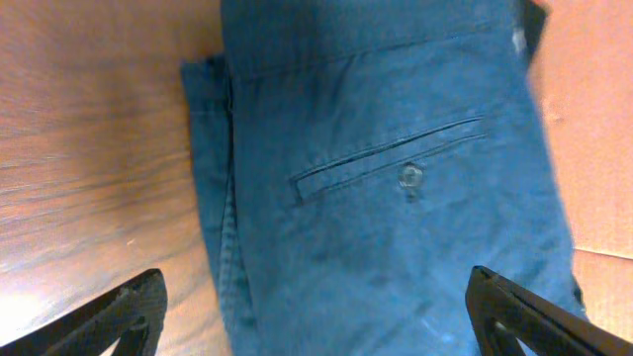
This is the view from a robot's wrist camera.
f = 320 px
For this image, determine the depth of the point at x=135, y=337. Use meters. No need to be exact. Just the number.
0.08
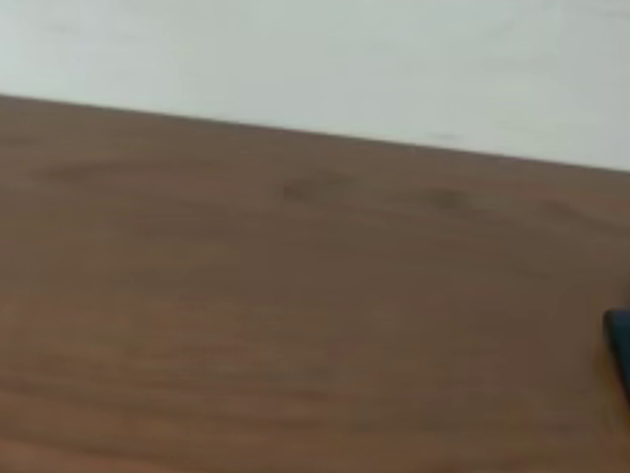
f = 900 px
For this image, determine the depth of the point at x=303, y=28. Use meters. No need to be exact. Just the number.
0.57
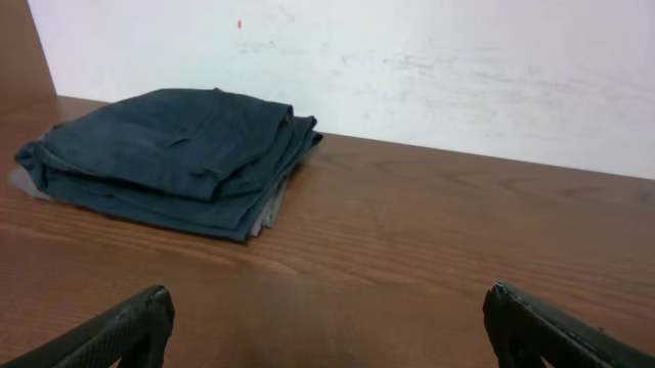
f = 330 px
For this image, determine the depth of the point at x=234, y=145. Use meters. No need to be exact. Just the number.
0.43
